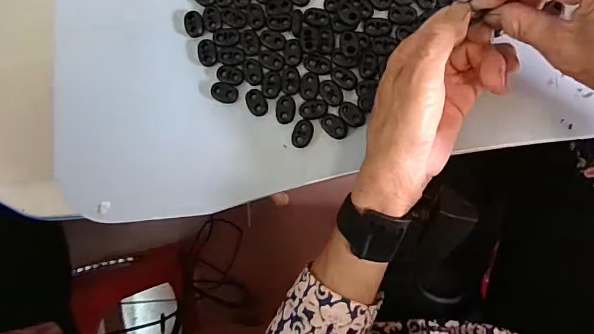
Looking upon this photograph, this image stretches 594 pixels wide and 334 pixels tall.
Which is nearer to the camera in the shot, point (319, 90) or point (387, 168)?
point (387, 168)

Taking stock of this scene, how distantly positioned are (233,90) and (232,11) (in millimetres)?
66

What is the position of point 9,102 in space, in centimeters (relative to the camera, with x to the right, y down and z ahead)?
(-30.9, -7.2, 52.2)

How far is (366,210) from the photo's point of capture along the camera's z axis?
287mm

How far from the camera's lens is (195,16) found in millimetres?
362

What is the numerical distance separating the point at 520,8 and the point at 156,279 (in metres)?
0.831

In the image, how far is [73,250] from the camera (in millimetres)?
705

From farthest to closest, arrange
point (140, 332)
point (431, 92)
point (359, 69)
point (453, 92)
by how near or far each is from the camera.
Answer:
point (140, 332), point (359, 69), point (453, 92), point (431, 92)

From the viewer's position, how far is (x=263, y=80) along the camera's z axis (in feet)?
1.142

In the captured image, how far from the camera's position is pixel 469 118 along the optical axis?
31.3 centimetres

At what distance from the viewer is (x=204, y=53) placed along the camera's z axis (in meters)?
0.359

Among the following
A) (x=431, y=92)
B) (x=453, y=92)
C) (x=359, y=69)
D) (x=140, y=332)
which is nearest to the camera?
(x=431, y=92)

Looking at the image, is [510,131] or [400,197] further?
[510,131]

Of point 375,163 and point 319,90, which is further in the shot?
point 319,90

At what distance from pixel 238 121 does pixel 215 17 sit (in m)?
0.089

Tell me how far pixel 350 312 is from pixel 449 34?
0.640 feet

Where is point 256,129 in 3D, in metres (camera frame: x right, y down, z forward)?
(-0.030, -0.030, 0.348)

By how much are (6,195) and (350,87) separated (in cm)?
44.8

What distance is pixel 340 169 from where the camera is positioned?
0.335m

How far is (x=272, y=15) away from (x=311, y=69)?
56 mm

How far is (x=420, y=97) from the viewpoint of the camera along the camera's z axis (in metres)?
0.254

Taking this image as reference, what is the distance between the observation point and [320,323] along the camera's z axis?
0.308 meters

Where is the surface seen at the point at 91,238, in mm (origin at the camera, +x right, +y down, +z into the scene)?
(-311, 109, 730)
